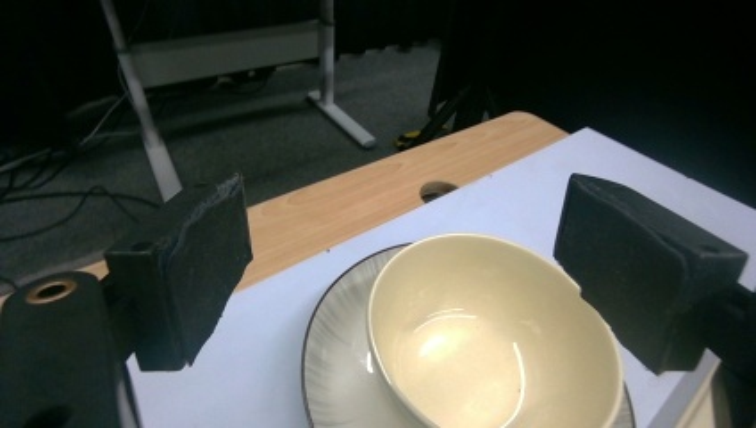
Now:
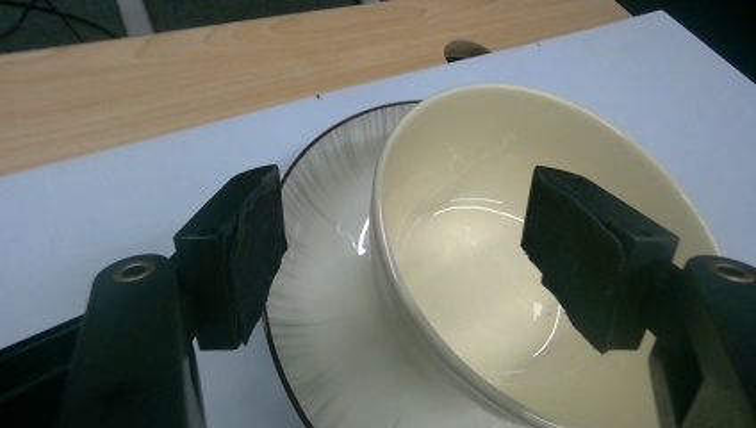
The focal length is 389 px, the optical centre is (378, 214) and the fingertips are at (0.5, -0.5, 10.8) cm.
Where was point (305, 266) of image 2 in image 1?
[333, 380]
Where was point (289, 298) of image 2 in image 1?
[324, 404]
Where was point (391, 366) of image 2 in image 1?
out of view
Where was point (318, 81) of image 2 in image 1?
[327, 236]
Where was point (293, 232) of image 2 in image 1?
[321, 355]
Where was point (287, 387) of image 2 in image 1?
out of view
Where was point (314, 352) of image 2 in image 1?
out of view
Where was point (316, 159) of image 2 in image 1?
[331, 300]
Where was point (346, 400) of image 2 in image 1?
out of view
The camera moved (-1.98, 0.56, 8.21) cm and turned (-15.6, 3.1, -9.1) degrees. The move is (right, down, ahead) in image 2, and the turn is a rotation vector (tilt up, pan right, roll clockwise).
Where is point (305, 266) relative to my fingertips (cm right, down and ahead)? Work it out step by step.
In image 1: (333, 380)
Lens distortion: small, but the shift is too small to rely on once the turn is undone
Estimated depth: about 15.8 cm
Right of the camera = (x - centre x) * depth / focal length = (305 - 378) * 15.8 / 389 = -3.0 cm
Down from the camera = (y - centre y) * depth / focal length = (266 - 214) * 15.8 / 389 = 2.1 cm
From the fingertips = (right, down, depth) - fingertips = (-3.0, 2.1, 15.8) - (0.5, -0.5, 10.8) = (-3.5, 2.6, 5.0) cm
Would closing now pinch that exact spot? no
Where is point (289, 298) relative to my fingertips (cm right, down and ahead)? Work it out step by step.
In image 1: (324, 404)
Lens distortion: small, but the shift is too small to rely on once the turn is undone
Estimated depth: about 14.3 cm
Right of the camera = (x - centre x) * depth / focal length = (289 - 378) * 14.3 / 389 = -3.3 cm
Down from the camera = (y - centre y) * depth / focal length = (298 - 214) * 14.3 / 389 = 3.1 cm
From the fingertips = (right, down, depth) - fingertips = (-3.3, 3.1, 14.3) - (0.5, -0.5, 10.8) = (-3.8, 3.6, 3.5) cm
Would closing now pinch that exact spot? no
